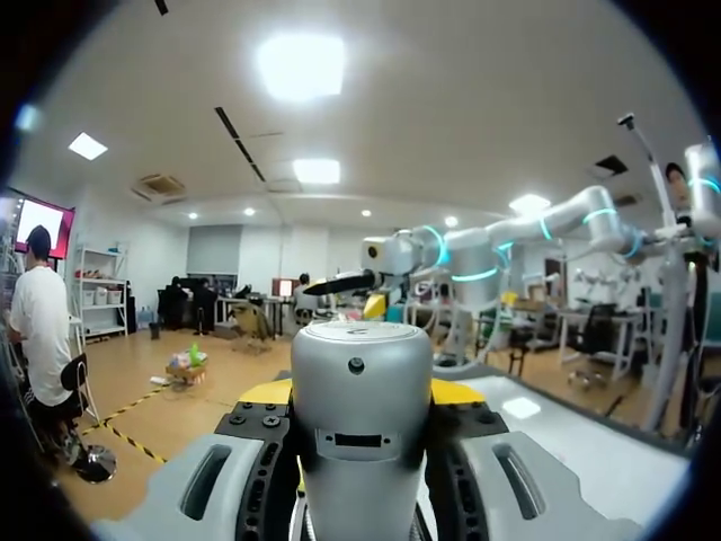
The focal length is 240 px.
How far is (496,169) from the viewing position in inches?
103.50

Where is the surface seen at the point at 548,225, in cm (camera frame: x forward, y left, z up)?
(56.6, -55.9, 16.3)

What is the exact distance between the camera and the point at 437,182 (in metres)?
3.257

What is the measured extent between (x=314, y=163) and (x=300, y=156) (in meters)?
0.255

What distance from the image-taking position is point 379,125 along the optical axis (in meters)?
2.059

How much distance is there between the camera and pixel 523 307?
3675mm

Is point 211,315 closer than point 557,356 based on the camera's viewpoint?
No

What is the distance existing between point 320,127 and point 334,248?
2.993m

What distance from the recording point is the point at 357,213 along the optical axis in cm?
456.8

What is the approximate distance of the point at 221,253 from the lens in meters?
4.577

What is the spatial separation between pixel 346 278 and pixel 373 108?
2.072m

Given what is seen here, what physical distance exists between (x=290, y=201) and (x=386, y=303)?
402.1 centimetres

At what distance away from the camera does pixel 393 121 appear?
197.4 centimetres

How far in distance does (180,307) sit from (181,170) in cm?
302.0

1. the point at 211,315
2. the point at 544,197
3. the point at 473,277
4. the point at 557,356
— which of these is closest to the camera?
the point at 473,277

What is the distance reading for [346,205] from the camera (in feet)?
13.663

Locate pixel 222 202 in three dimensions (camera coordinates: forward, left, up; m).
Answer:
(3.620, 2.617, 1.396)

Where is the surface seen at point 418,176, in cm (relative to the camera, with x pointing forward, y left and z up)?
(314.8, -74.8, 147.1)

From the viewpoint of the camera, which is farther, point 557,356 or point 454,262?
point 557,356

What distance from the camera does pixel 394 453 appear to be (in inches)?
2.63

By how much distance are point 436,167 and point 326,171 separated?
59.38 inches

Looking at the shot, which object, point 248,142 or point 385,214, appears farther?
point 385,214

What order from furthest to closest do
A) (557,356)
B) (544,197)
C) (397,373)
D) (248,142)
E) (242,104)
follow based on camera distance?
1. (544,197)
2. (557,356)
3. (248,142)
4. (242,104)
5. (397,373)
